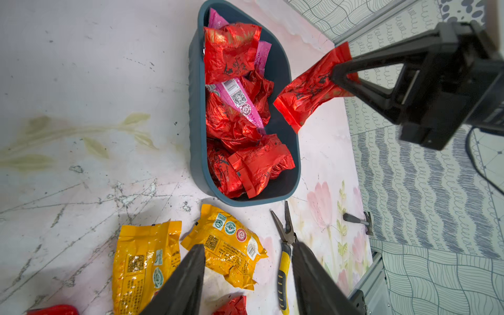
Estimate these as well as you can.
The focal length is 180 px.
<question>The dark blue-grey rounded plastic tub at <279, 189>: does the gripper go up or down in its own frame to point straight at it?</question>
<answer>down</answer>
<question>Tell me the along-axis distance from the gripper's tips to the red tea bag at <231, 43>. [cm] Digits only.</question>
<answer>16.5</answer>
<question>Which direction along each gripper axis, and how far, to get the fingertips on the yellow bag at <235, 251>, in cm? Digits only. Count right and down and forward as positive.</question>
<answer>-1.6, +10.4, +7.7</answer>
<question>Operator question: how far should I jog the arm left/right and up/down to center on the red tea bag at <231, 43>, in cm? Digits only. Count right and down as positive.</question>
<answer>-1.9, -10.2</answer>
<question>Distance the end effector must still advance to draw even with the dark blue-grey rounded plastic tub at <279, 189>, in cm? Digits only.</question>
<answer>14.9</answer>
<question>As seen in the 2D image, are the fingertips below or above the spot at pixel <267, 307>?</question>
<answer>above</answer>
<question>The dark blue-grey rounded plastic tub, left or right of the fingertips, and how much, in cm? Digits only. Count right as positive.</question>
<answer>+4.5</answer>
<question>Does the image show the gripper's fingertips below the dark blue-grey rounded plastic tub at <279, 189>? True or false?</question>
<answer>true</answer>
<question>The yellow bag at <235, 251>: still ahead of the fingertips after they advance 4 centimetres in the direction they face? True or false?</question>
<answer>true</answer>
